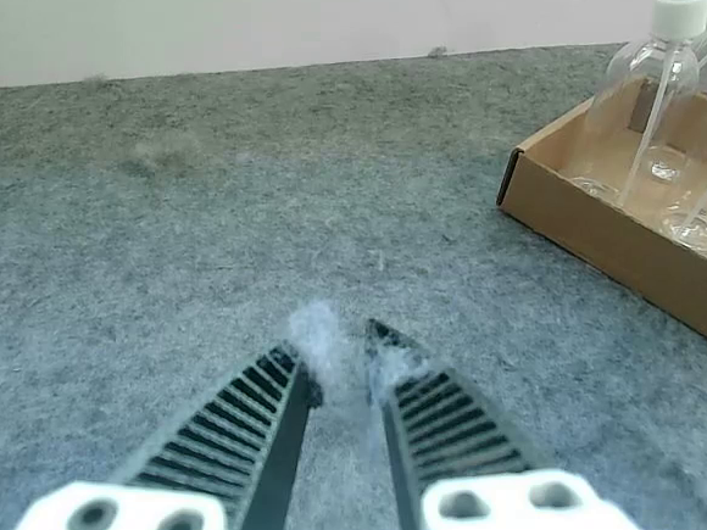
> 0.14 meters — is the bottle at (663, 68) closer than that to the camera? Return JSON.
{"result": false}
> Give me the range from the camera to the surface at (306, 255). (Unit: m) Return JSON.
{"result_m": 0.287}
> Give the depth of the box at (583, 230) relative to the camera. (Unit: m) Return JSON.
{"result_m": 0.288}
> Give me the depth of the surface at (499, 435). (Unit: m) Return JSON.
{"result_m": 0.092}
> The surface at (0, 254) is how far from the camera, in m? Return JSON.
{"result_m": 0.272}
